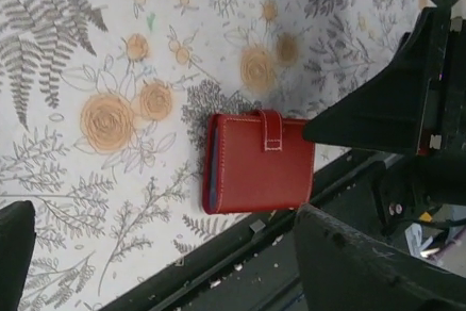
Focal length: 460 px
Query: From the tips of the fingers, how far forward along the approach axis is the red cover at pixel (260,156)?
(A) 436 mm (B) 249 mm (C) 142 mm (D) 81 mm
Result: C
Query: On which side, left or right, of the fingers is the red cover at pixel (260,156)?
(A) right (B) left
Result: A
